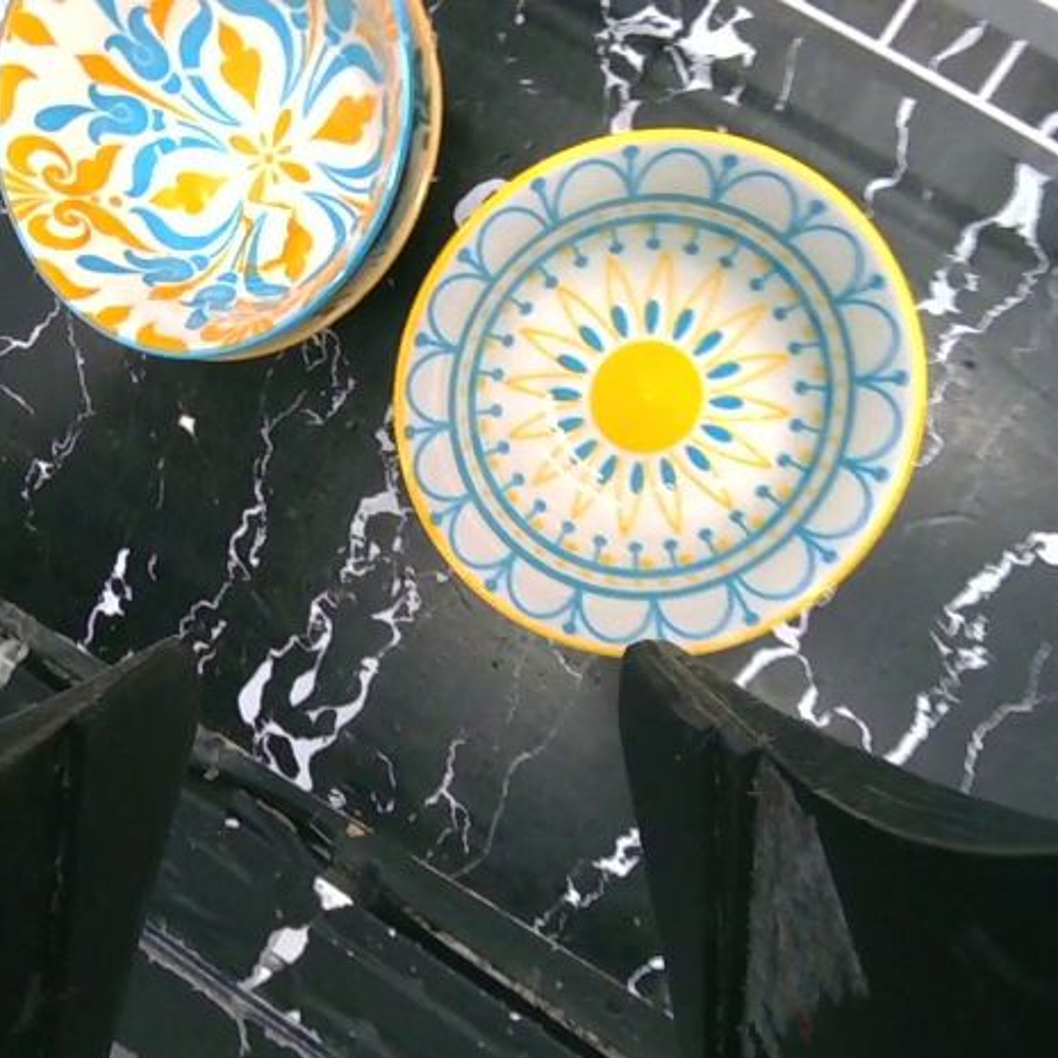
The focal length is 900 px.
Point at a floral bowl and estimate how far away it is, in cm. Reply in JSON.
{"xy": [660, 397], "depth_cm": 25.0}
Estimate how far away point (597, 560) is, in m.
0.246
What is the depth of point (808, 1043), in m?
0.079
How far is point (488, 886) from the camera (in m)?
0.317
